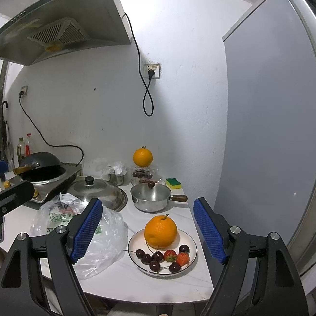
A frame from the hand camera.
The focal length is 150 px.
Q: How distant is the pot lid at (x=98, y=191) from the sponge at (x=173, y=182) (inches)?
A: about 16.4 inches
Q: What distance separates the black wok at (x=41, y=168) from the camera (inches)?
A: about 23.6 inches
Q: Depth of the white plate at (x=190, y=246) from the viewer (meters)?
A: about 0.367 meters
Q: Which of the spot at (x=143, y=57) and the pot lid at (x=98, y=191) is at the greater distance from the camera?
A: the spot at (x=143, y=57)
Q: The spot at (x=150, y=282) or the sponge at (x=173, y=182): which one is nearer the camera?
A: the spot at (x=150, y=282)
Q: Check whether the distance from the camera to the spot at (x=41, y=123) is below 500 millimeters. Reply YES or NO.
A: NO
